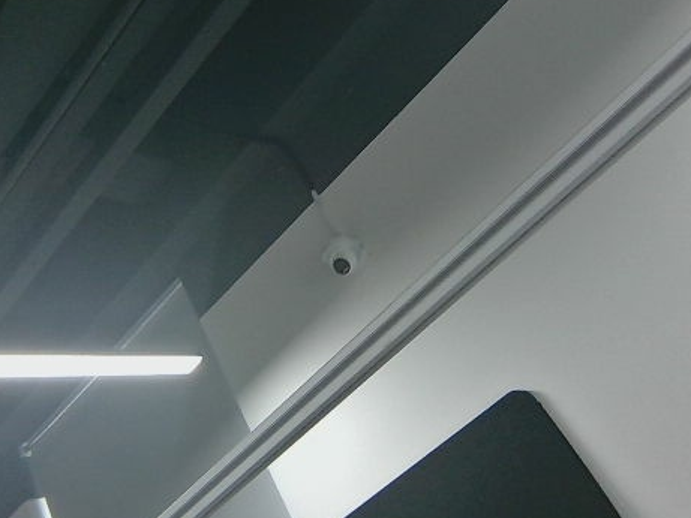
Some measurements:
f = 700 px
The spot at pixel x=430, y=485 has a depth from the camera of 2.60 m.
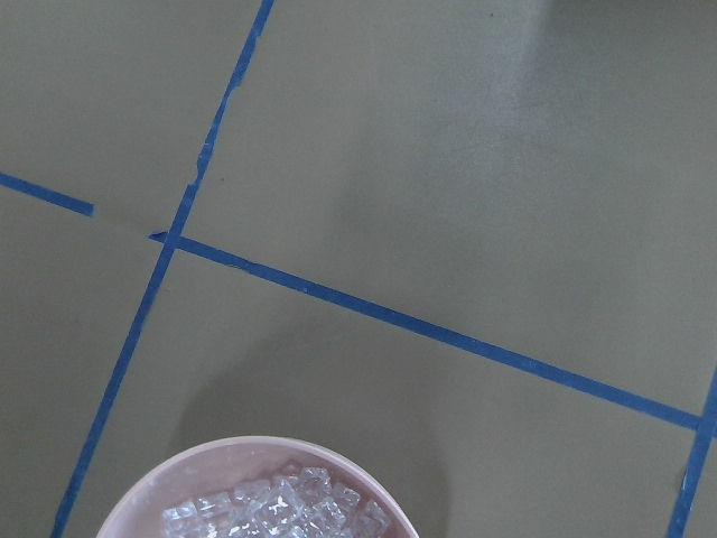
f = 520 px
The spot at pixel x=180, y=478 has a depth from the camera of 0.32 m.
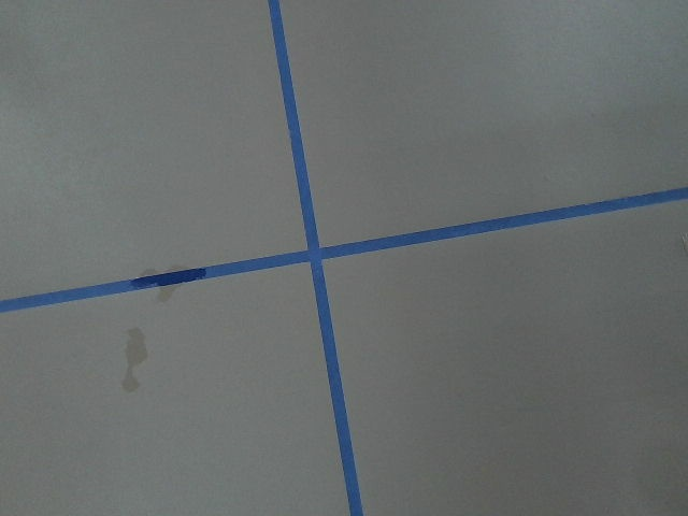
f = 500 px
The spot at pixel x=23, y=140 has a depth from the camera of 0.44 m.
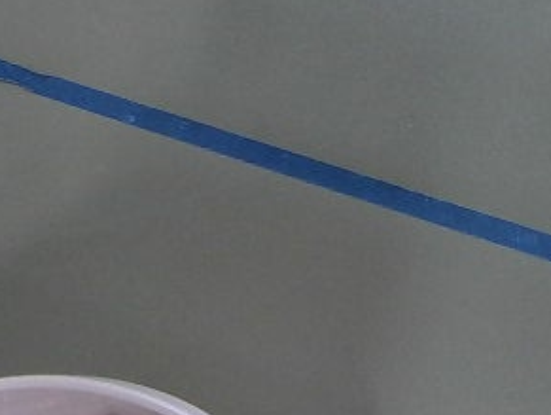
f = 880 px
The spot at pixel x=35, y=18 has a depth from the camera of 0.37 m.
